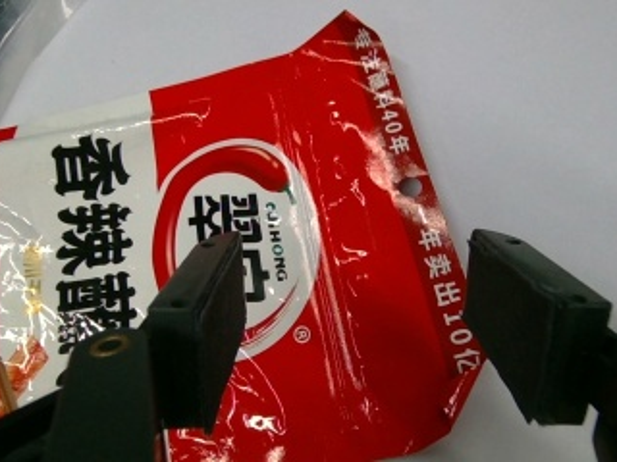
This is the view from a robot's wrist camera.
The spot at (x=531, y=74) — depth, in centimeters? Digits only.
16.2
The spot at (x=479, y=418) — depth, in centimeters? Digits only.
12.0
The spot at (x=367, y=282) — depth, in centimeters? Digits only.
13.4
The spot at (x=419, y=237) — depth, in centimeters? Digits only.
13.5
